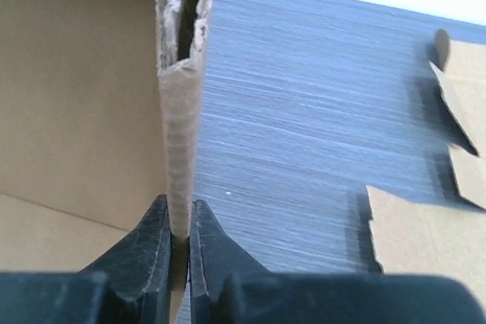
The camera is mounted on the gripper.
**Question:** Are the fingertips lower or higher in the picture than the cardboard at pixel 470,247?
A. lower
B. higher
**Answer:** B

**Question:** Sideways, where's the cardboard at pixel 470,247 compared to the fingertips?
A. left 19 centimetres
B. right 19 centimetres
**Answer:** B

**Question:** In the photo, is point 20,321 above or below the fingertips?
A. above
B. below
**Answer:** B

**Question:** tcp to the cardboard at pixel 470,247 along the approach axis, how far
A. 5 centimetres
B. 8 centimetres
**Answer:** A

